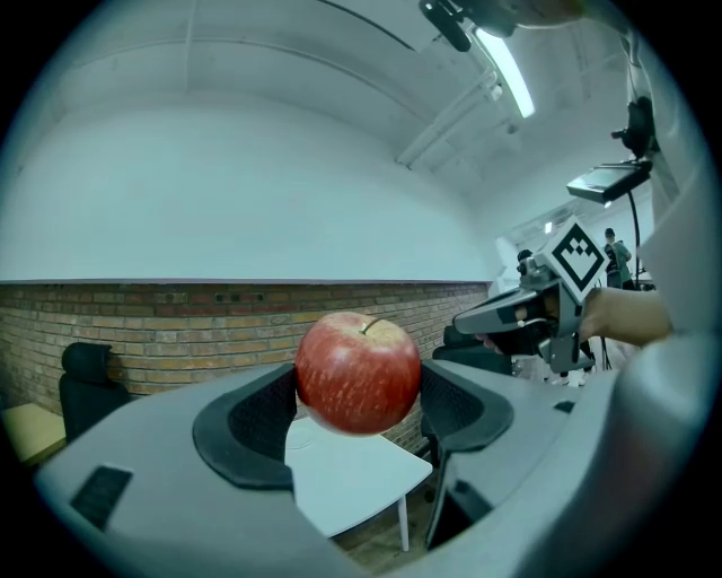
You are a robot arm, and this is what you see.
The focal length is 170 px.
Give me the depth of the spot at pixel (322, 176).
The image puts the spot at pixel (322, 176) at a depth of 97.1 cm.
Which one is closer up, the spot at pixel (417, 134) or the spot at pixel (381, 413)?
Between the spot at pixel (417, 134) and the spot at pixel (381, 413), the one more in the foreground is the spot at pixel (381, 413).
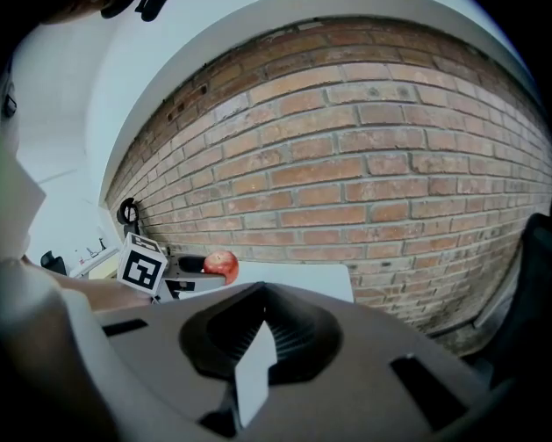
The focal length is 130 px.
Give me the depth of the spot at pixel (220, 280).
The image puts the spot at pixel (220, 280) at a depth of 23.4 cm.
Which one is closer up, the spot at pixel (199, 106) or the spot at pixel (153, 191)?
Between the spot at pixel (199, 106) and the spot at pixel (153, 191), the one more in the foreground is the spot at pixel (199, 106).
